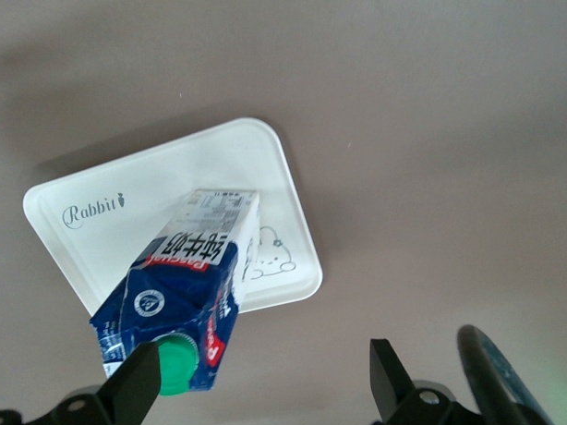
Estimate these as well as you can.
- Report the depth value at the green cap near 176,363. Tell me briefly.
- Around 19.8 cm.
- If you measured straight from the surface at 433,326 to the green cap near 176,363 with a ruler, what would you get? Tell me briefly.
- About 34.8 cm, straight-line.
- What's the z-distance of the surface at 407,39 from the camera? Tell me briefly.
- 31.6 cm or so.
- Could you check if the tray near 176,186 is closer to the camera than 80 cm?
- yes
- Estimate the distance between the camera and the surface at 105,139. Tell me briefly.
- About 37.6 cm from the camera.
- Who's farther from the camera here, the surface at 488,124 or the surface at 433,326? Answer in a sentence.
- The surface at 433,326, it's more distant.
